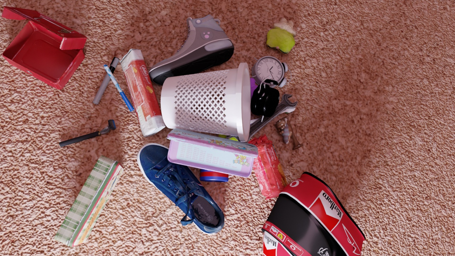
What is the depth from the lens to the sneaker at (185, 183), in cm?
80.7
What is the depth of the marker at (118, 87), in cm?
87.3
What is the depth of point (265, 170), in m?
0.84
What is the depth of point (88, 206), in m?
0.74
